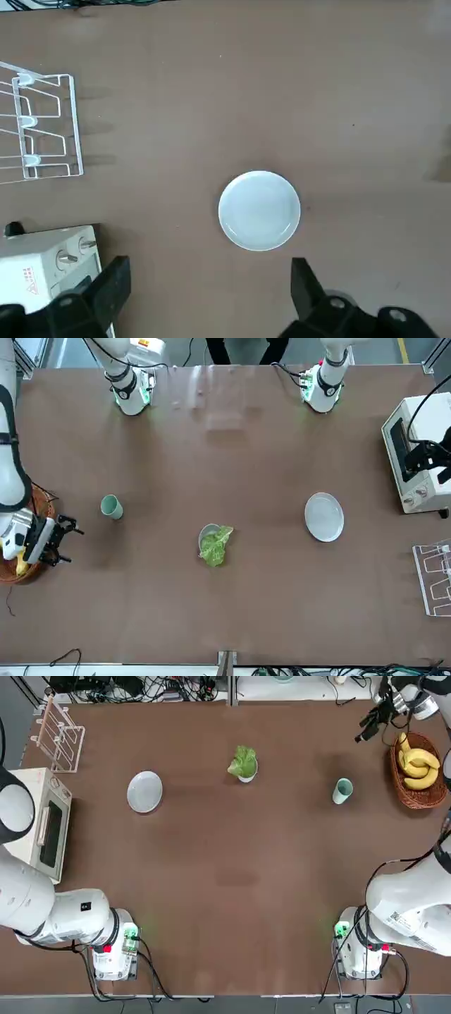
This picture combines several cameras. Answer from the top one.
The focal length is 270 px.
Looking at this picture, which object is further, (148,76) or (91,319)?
(148,76)

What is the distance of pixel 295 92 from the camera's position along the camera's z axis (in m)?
0.613

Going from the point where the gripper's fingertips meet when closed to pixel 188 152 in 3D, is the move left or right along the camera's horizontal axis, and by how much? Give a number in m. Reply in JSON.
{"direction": "left", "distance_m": 0.080}

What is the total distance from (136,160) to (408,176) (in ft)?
2.056

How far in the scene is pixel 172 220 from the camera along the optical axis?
0.644 metres

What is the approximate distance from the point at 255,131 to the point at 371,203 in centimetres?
31.8

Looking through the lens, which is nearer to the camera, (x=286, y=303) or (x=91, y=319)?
(x=91, y=319)

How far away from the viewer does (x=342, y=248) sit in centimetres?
64.2

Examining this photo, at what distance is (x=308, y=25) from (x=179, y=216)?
0.521m

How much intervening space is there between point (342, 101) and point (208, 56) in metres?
0.318

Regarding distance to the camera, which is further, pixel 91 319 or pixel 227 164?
pixel 227 164

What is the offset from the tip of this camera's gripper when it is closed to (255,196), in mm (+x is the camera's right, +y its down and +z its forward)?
(74, 4, 469)

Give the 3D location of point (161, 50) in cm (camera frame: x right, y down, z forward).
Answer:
(-14.6, -27.4, 61.0)

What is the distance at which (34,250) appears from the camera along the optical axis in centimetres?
47.6

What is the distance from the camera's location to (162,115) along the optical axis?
2.045 feet

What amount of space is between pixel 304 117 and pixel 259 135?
0.110m

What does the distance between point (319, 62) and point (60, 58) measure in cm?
58.2

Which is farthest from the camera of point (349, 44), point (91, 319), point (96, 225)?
point (96, 225)

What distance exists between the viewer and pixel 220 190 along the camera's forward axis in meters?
0.636

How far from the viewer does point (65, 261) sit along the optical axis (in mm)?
501

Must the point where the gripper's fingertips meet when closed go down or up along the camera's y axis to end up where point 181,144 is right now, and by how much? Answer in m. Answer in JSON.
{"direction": "up", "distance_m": 0.117}

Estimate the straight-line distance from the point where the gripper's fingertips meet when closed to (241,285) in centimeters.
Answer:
54.7

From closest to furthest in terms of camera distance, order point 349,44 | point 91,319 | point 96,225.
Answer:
point 91,319
point 349,44
point 96,225

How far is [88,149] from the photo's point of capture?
63.4 cm

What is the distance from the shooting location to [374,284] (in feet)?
2.125

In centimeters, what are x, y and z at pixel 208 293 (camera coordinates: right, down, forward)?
(-4.5, 29.3, 65.9)

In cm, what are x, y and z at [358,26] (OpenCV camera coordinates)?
(29.0, -32.1, 59.6)
